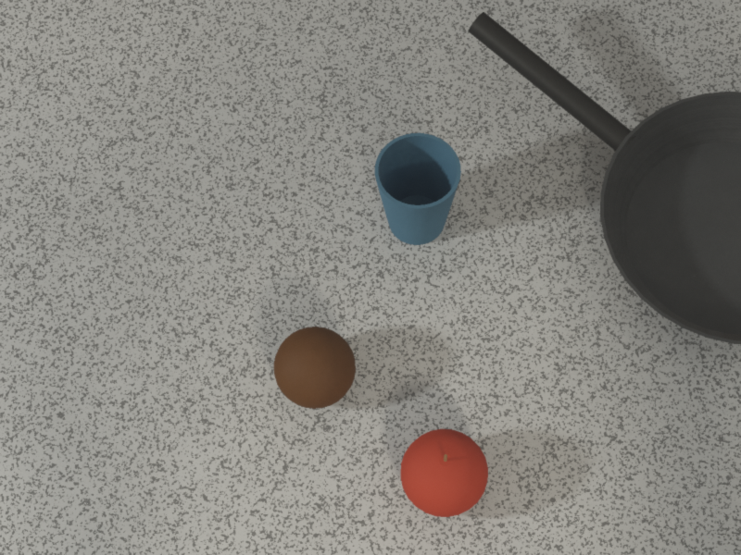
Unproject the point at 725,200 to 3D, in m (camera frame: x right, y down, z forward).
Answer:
(0.310, -0.067, 1.357)

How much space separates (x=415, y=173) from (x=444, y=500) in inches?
11.68

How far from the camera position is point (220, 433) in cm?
127.8

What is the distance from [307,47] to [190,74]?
4.34 inches

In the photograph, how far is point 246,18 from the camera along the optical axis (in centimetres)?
145.1

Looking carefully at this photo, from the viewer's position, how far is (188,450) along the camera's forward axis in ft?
4.173

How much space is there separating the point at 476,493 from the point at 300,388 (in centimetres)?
16.2

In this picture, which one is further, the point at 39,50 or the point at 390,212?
the point at 39,50

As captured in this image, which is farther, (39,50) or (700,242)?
(39,50)

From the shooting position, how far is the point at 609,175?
4.343 ft

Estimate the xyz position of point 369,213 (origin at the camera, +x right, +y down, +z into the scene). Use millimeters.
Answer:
(-1, -56, 1362)

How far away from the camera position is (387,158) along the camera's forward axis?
1.298 meters

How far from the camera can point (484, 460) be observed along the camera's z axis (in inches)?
47.94

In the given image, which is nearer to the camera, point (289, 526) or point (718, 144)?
point (289, 526)

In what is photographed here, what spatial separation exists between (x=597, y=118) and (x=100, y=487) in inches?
20.57

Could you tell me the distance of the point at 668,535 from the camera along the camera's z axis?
1235 mm

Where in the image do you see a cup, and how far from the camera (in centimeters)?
(417, 183), 134.9 centimeters

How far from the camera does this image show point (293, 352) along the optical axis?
1.239 meters
